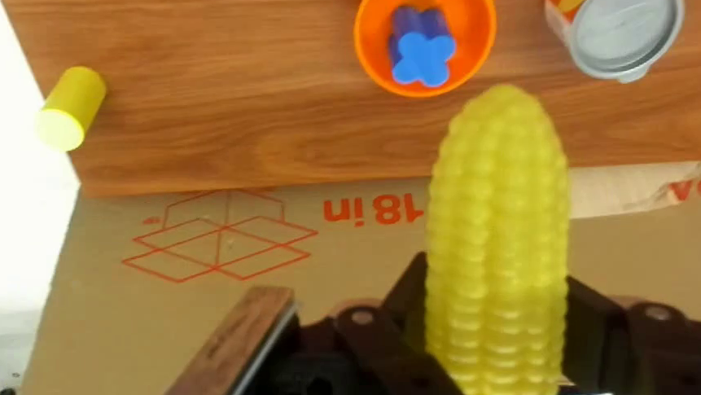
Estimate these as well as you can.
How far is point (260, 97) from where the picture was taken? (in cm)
43cm, roughly.
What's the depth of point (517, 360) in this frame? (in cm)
14cm.
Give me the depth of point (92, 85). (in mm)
About 412mm.
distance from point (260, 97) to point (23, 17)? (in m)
Straight line: 0.15m.
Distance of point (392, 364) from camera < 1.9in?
No.
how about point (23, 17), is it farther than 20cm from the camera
Yes.
